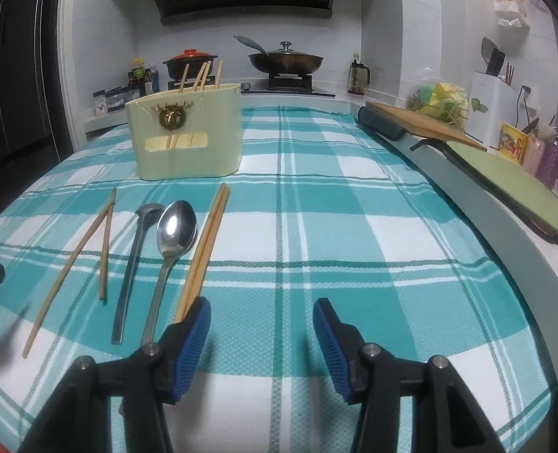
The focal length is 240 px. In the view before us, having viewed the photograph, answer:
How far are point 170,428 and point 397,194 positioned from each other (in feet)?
1.149

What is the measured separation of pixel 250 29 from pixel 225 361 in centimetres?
140.6

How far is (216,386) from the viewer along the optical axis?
0.114m

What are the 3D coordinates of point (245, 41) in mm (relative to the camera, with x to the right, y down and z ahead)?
(-94, -609, 622)

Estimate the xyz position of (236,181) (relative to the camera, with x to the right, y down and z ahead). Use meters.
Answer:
(-0.056, -0.061, 0.321)

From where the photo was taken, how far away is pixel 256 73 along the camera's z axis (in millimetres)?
1131

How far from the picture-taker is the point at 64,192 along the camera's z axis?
306 millimetres

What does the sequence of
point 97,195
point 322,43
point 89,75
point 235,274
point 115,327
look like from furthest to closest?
1. point 322,43
2. point 89,75
3. point 97,195
4. point 235,274
5. point 115,327

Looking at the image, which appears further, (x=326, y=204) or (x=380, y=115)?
(x=380, y=115)

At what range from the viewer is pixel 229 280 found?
183 mm

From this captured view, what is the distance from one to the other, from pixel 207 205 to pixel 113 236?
0.372 feet

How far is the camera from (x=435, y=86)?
57.9cm

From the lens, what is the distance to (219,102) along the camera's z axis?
10.61 inches

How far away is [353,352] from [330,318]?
24 mm

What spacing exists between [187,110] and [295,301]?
257mm

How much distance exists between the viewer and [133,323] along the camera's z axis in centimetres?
14.2

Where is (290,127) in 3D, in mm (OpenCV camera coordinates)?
(32, -247, 571)

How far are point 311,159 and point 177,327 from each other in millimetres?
353

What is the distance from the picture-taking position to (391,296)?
172mm

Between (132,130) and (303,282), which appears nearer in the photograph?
(303,282)

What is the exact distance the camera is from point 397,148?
0.445m

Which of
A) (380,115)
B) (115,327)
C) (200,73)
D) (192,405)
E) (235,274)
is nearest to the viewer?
(192,405)

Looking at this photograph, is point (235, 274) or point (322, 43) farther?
point (322, 43)
